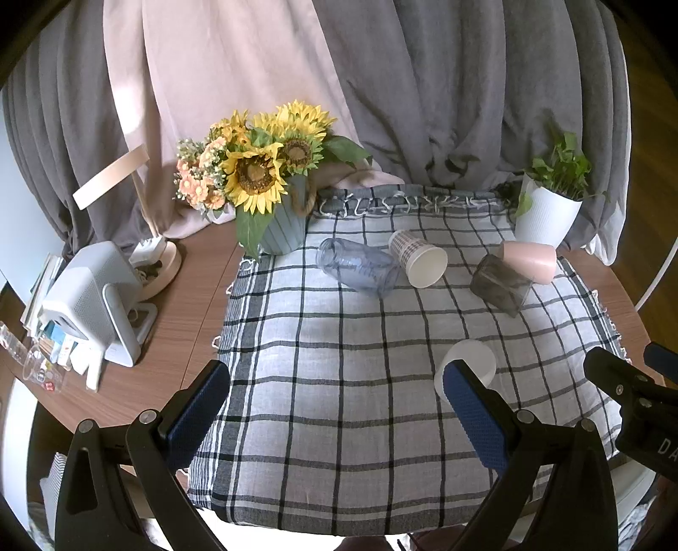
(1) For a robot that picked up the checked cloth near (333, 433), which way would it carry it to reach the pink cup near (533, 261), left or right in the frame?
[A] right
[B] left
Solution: [A] right
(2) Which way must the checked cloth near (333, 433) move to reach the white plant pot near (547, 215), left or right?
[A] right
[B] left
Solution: [A] right
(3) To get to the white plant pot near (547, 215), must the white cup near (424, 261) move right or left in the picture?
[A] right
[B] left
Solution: [A] right
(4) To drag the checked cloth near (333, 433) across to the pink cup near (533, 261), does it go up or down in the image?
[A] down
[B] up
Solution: [B] up
